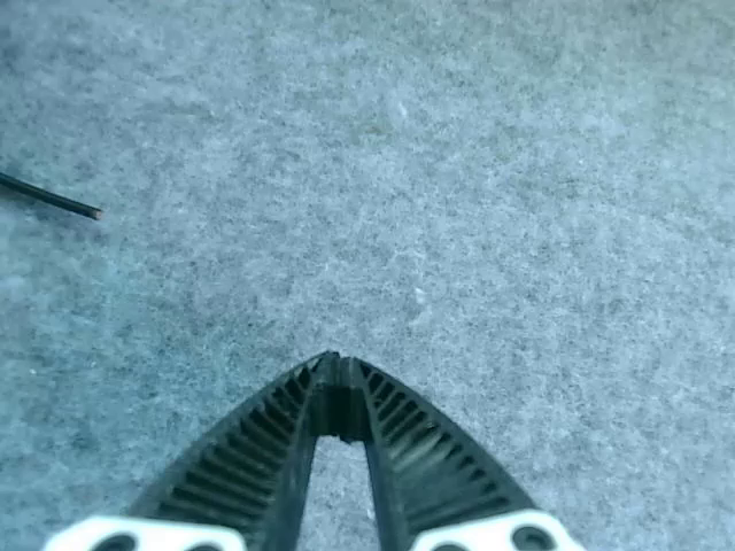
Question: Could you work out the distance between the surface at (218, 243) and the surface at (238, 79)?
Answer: 59 mm

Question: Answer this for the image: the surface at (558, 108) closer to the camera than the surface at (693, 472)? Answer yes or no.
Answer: no

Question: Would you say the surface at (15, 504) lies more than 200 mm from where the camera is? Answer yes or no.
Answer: no

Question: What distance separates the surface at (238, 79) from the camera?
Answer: 176 mm

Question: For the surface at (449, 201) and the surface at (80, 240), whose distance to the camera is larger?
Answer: the surface at (449, 201)

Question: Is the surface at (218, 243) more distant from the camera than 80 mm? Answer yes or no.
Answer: yes

